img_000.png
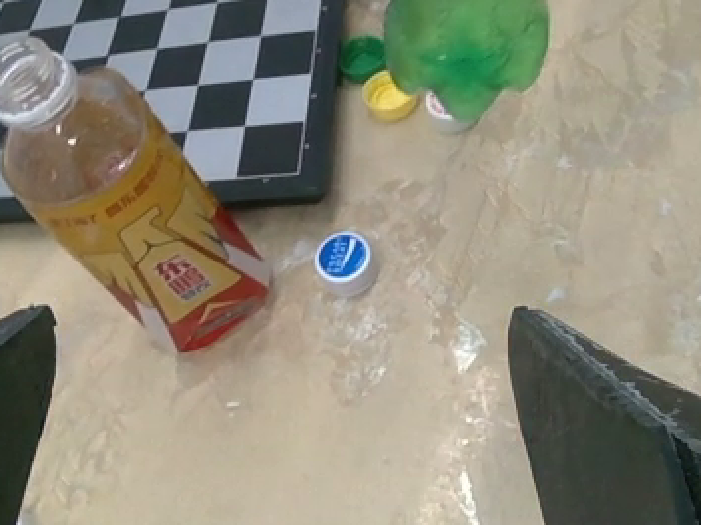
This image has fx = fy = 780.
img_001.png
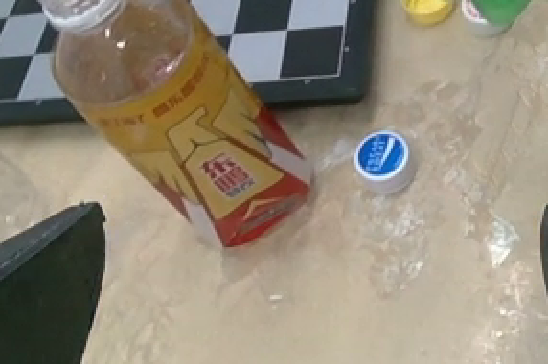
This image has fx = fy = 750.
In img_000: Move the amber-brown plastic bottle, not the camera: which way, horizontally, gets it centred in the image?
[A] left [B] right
B
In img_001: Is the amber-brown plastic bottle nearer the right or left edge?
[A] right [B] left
B
